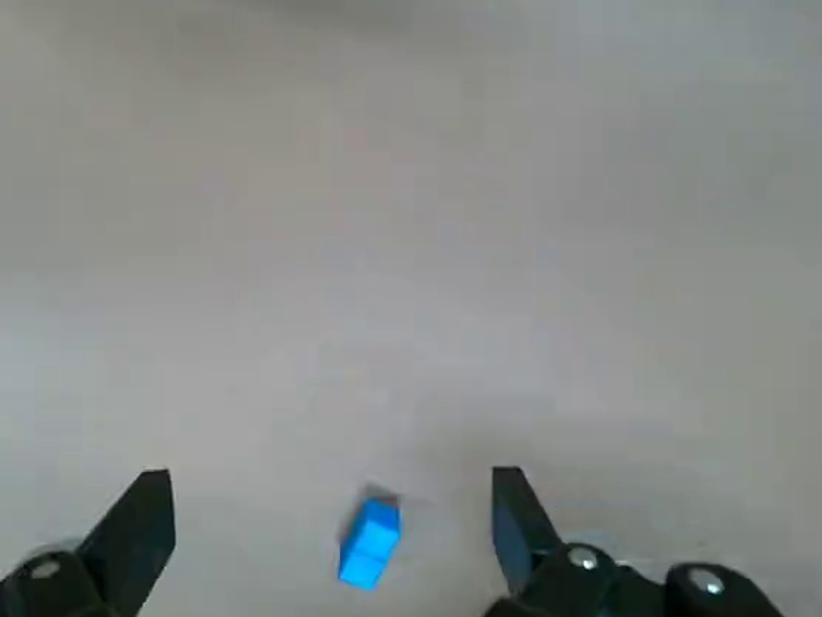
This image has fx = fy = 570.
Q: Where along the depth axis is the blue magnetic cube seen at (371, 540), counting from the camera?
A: 29.7 centimeters.
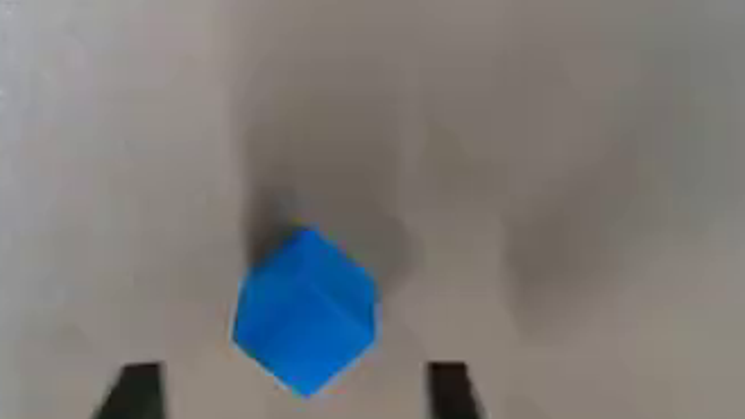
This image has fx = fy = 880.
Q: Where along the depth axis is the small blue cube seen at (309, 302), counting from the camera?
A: 15.7 centimeters.
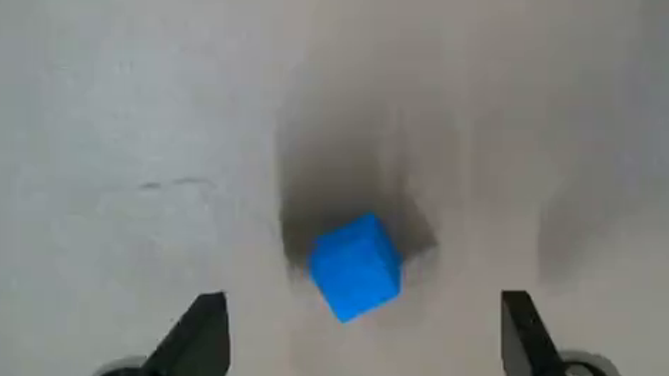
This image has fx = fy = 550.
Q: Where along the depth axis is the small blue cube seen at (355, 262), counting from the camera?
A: 15.4 centimeters.
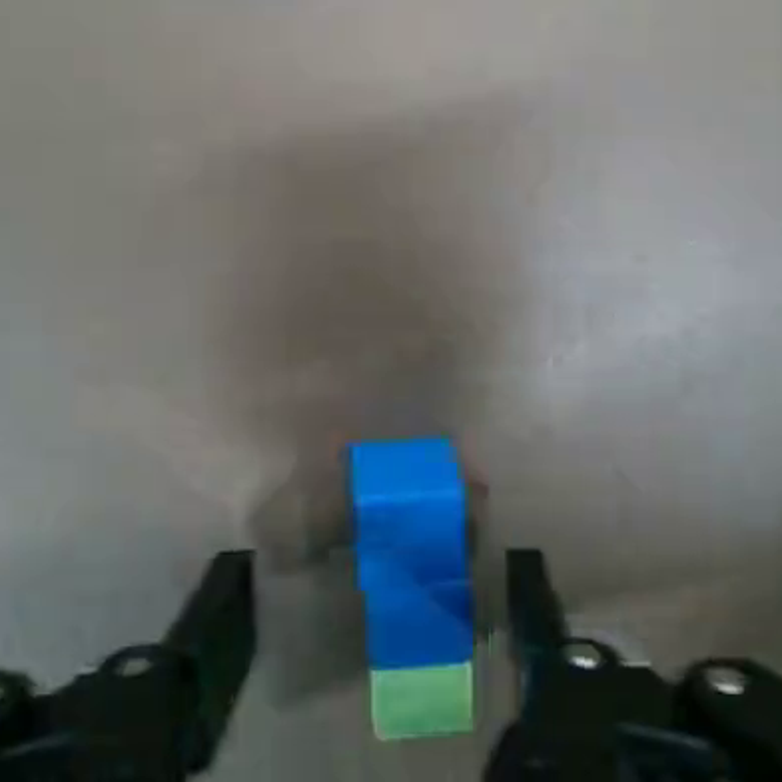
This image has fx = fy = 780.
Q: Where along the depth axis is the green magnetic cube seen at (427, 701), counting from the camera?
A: 14.1 centimeters.
